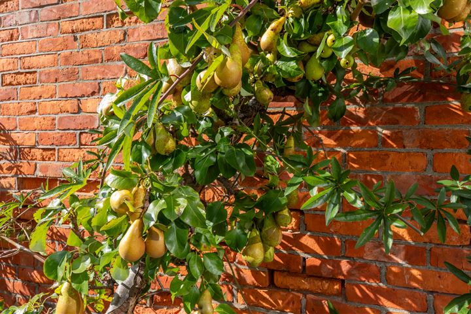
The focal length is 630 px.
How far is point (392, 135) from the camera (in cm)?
180.6
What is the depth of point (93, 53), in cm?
219.1
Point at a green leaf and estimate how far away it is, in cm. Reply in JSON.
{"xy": [55, 265], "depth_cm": 146.1}
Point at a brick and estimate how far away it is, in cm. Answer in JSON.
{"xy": [386, 297], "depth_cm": 181.3}
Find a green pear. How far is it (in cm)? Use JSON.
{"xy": [229, 69], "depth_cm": 119.0}
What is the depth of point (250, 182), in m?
1.96
